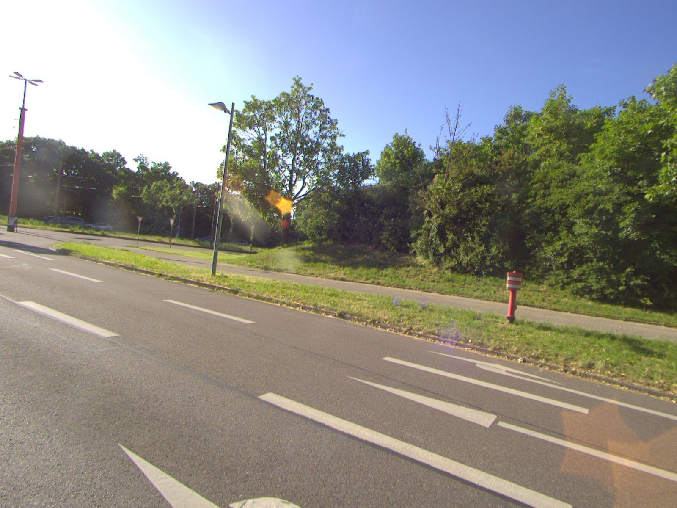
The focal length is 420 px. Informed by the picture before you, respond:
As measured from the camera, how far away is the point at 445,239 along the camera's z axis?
21.0 m

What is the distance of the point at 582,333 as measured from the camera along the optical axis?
9.90 metres

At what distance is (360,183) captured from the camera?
2624 cm

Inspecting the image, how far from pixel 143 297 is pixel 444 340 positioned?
721 cm

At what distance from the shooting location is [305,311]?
11475mm

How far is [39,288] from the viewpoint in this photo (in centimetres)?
944

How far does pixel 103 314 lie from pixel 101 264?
11.3 m

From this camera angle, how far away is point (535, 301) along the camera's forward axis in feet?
50.5

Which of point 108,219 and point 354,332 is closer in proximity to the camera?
point 354,332

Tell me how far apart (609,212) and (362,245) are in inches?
503

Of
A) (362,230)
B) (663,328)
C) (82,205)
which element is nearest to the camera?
(663,328)

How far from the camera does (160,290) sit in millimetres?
11910

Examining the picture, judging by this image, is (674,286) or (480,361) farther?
(674,286)

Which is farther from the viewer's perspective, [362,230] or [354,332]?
[362,230]

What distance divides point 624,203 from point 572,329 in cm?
806

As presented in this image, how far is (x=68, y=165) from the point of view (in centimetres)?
6812

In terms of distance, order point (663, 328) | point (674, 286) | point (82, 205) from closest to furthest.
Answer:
1. point (663, 328)
2. point (674, 286)
3. point (82, 205)

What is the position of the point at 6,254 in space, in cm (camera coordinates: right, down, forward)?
(-1317, 1, 1652)

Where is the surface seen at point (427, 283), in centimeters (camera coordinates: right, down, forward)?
(384, 122, 1797)

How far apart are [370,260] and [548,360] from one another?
14.7 meters

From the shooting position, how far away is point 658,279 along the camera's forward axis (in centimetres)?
1482

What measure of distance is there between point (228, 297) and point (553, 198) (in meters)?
13.9

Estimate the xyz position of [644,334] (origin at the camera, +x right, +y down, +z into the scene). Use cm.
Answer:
(791, 200, 1076)
